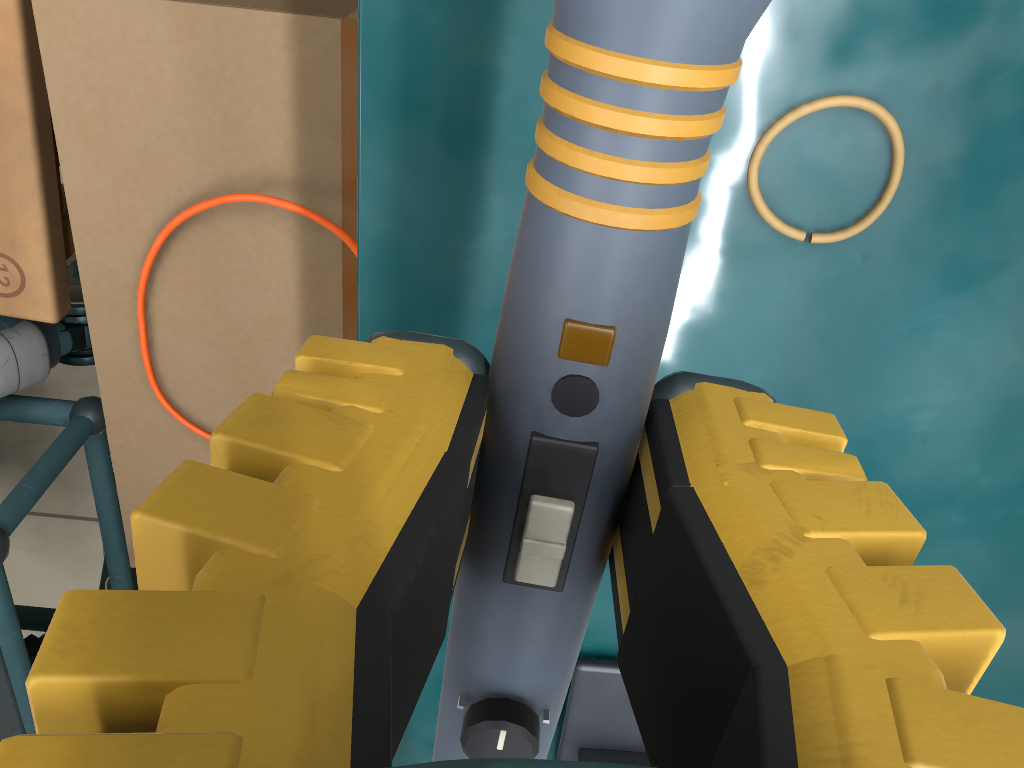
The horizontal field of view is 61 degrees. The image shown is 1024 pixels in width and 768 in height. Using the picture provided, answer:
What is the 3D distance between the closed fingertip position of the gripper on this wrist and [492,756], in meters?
0.044

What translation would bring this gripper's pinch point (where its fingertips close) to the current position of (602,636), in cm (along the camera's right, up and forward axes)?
(2.3, -6.4, 15.7)

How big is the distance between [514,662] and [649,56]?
0.086m

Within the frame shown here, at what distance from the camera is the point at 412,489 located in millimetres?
90

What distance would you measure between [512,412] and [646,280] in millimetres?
24

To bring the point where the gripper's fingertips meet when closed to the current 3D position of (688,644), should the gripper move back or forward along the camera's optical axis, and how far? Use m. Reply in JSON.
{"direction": "back", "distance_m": 0.026}

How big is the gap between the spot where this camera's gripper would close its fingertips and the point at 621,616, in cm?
1.8

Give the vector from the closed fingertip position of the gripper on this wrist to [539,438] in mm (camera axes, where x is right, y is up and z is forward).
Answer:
(-2, 9, -11)

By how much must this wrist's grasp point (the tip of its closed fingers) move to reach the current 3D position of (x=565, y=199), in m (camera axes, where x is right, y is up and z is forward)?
(0.000, 0.035, -0.025)

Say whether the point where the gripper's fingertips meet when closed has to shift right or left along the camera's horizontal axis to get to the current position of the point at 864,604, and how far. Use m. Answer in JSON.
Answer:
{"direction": "right", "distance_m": 0.028}

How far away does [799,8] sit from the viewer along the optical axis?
17.9 cm

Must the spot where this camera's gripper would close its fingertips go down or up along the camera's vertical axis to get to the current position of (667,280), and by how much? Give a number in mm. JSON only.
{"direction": "up", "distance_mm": 27}

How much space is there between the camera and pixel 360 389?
0.101 metres

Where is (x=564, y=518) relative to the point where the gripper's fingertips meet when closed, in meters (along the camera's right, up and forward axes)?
(0.001, -0.002, -0.008)

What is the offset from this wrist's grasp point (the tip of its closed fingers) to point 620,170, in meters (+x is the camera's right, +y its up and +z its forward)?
(0.006, 0.037, -0.028)

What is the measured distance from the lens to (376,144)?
7.76 inches

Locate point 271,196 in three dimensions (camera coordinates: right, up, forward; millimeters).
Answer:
(-144, 112, 523)

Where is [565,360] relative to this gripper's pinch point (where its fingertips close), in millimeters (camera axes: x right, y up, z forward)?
(1, 18, -16)

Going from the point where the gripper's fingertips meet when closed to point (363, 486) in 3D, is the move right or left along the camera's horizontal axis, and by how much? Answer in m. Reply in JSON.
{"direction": "left", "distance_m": 0.020}
